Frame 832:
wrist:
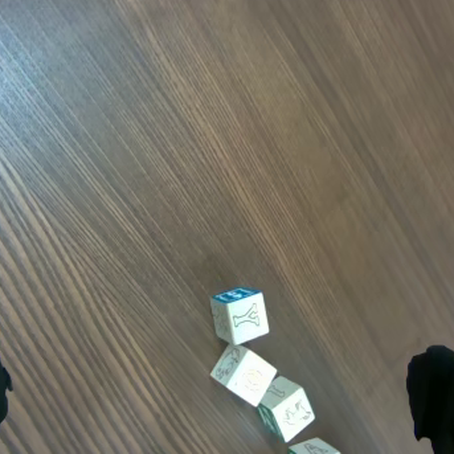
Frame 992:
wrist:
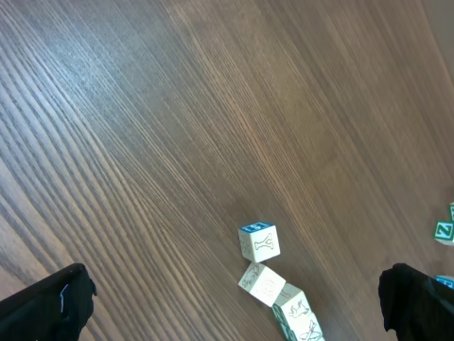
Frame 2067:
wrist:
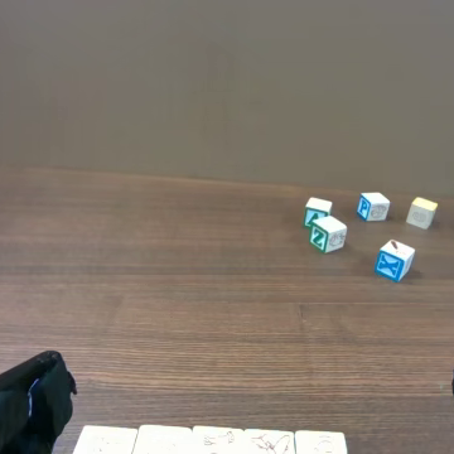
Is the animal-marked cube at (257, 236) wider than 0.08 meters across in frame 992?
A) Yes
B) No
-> B
